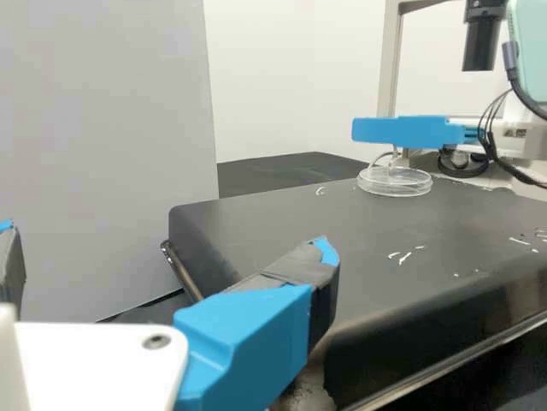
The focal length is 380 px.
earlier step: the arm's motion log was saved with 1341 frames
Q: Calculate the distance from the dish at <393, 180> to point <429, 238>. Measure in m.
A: ~0.181 m
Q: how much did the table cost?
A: can't tell from a photo
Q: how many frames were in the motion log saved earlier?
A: the motion log was saved with 1341 frames.
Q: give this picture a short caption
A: robot grippers around a dark table
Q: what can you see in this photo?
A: there's a dark table with a clear round dish on it, blue and black gripper parts, a white robot arm with cables, and a grey panel.
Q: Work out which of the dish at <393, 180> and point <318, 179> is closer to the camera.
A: The dish at <393, 180> is closer to the camera.
